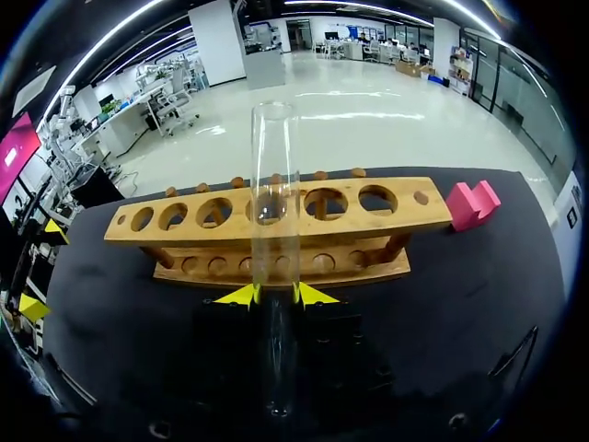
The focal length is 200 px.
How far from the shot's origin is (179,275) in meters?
0.158

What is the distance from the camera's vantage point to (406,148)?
1529mm

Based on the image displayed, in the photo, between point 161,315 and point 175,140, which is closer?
point 161,315

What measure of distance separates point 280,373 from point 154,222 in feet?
0.371

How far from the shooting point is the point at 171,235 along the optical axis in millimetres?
98

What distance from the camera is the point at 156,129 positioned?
2.743 metres

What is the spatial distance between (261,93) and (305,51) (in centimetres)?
325.1

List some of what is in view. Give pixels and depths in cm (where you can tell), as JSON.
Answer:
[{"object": "small pink block", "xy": [474, 203]}, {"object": "clear glass test tube", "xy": [274, 184]}, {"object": "wooden rack", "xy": [368, 222], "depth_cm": 8.6}]

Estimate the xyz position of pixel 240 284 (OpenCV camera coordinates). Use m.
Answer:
(-0.034, 0.057, 0.149)

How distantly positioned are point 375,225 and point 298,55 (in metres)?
6.091

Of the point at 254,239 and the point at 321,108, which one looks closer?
the point at 254,239

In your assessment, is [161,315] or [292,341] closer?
[292,341]

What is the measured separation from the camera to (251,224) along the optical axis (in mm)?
90

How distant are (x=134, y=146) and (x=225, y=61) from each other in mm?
2754

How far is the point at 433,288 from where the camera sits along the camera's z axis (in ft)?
0.413

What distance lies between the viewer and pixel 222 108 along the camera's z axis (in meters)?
2.640

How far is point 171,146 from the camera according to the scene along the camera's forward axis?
210.5cm

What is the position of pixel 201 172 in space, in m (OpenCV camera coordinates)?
(-0.737, -0.379, 1.632)
